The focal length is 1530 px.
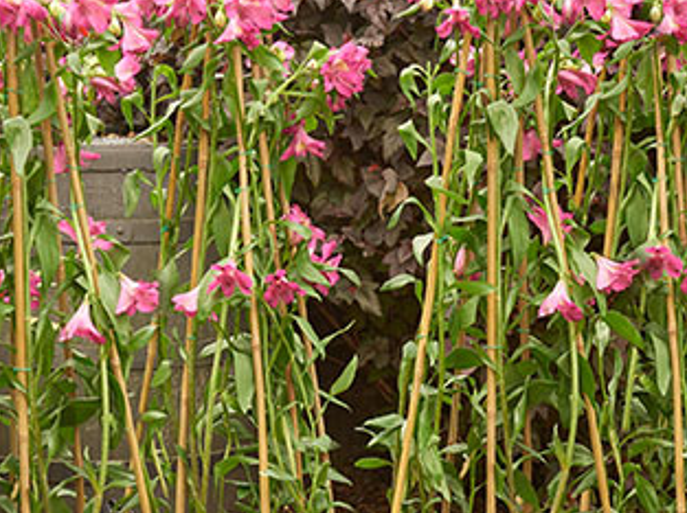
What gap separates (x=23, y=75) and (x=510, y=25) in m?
0.62

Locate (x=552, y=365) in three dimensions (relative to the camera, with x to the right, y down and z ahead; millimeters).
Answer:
(293, 154, 2192)

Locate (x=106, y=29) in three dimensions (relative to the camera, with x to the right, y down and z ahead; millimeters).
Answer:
(-281, -269, 1813)

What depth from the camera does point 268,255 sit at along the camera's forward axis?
2.02 metres

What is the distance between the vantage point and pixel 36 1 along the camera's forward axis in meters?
1.73

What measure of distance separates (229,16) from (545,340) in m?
0.90

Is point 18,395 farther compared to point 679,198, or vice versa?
point 679,198

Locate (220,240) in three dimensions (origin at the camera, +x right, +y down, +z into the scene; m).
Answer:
(-0.16, -0.02, 2.01)

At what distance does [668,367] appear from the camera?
6.87ft

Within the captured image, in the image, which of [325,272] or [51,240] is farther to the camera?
[325,272]

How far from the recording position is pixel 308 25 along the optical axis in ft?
8.82

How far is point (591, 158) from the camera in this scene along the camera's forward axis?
91.5 inches

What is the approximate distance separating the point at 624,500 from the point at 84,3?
103cm

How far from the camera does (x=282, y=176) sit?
206cm

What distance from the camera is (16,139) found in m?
1.73

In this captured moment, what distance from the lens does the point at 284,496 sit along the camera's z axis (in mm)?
2144

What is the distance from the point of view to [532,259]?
2009 millimetres

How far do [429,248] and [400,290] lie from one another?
0.91ft

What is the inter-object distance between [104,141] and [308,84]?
0.59 metres

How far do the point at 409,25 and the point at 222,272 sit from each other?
946 mm
